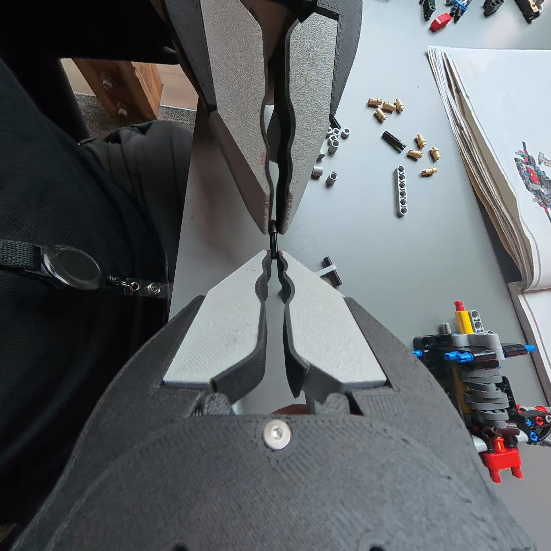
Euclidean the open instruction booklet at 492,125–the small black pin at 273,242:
269mm.
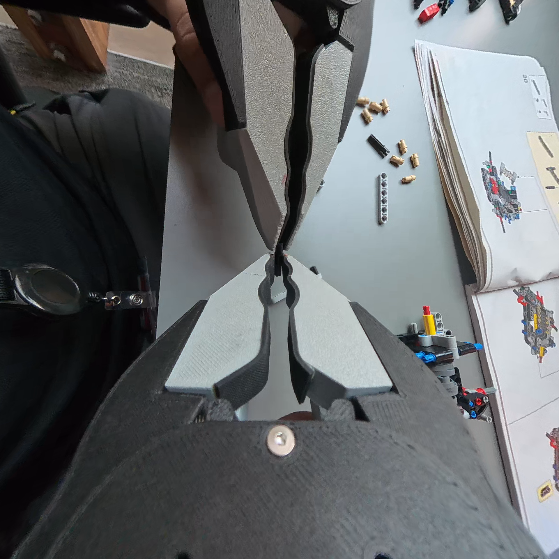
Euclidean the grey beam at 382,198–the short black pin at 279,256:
134mm.
